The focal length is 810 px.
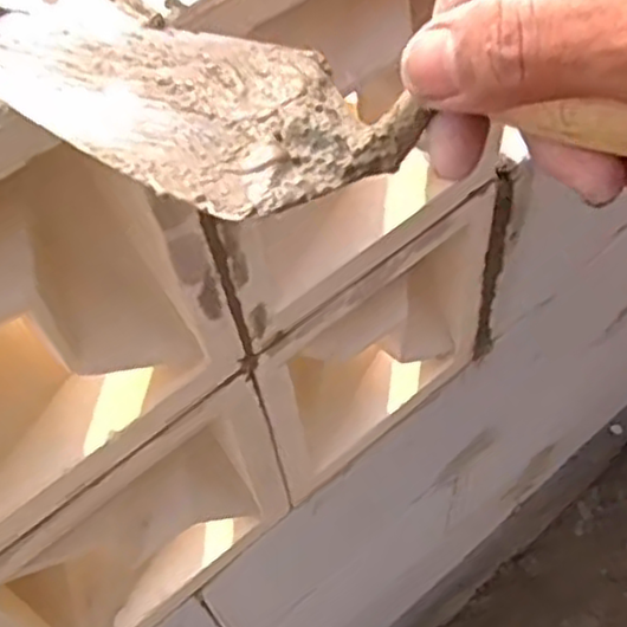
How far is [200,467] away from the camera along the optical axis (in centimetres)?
52.3

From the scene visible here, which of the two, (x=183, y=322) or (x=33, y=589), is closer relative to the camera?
(x=183, y=322)

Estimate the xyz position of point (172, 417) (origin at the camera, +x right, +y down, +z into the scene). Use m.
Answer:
(-0.074, 0.058, 0.431)

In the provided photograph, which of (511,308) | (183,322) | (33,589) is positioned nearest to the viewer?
(183,322)

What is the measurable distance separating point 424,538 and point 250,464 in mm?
602

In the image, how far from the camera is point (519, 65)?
0.202m

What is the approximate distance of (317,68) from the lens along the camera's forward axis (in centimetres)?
28.9

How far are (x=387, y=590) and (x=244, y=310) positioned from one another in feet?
2.452

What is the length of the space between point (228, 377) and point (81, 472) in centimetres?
9.2

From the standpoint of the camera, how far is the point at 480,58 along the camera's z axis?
20.8cm

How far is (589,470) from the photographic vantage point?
1.269m

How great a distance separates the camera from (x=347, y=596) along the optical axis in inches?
39.93

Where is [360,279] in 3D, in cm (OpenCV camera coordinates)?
(2.9, -1.6, 48.2)

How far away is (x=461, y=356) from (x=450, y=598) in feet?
2.102

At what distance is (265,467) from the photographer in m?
0.539

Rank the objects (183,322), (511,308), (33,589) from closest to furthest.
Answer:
(183,322) → (33,589) → (511,308)

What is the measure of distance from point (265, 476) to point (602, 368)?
67.8cm

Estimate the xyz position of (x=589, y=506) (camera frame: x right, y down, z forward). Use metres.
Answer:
(0.463, 0.326, 1.289)

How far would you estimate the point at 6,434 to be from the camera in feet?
1.341

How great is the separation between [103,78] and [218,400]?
222 millimetres

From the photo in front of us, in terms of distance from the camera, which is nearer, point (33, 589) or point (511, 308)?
point (33, 589)

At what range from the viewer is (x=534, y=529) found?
124.9 centimetres
